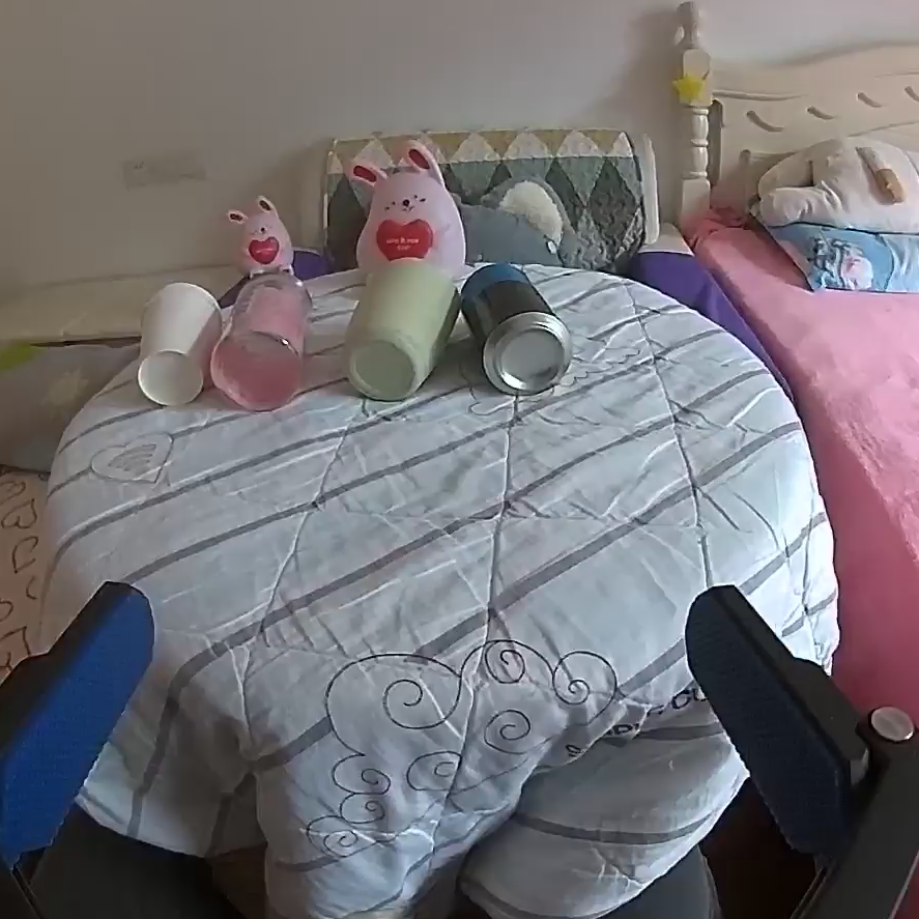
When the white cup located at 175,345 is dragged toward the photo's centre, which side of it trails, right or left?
Left.
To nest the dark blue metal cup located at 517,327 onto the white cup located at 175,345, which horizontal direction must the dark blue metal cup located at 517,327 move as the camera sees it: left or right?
Left.
